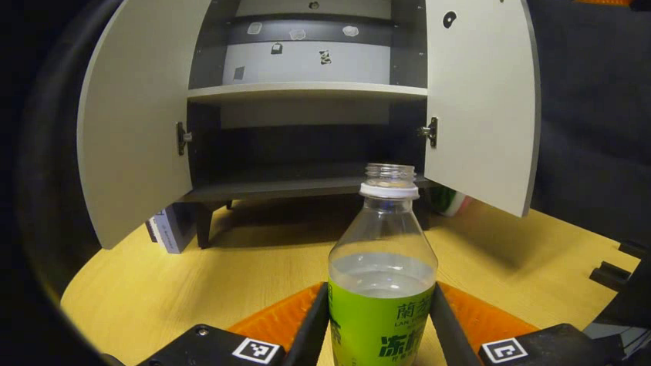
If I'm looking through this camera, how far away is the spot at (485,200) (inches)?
Estimated at 11.4 inches.
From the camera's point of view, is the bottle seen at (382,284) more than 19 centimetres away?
No.
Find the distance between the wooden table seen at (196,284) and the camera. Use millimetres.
Maybe 321 millimetres.
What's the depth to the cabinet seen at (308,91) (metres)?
Looks like 0.411 metres.
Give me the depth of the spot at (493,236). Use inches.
The depth is 16.6 inches.
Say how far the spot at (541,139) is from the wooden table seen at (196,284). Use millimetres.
Somewhere around 1286 millimetres.
